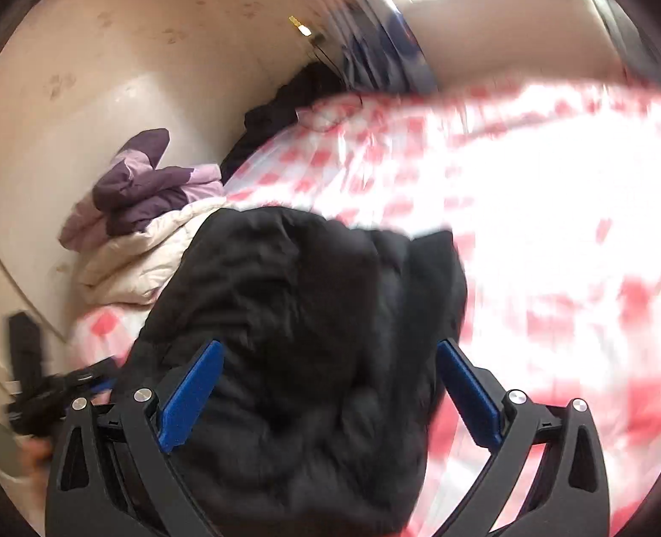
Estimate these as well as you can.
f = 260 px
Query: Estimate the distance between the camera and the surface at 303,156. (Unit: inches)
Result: 28.6
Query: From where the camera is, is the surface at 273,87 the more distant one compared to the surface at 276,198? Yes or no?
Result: yes
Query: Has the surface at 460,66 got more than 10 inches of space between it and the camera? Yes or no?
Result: yes
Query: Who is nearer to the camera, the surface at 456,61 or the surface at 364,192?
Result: surface at 364,192
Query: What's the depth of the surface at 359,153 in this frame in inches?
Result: 25.0
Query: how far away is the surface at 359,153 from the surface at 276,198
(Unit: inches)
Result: 9.7
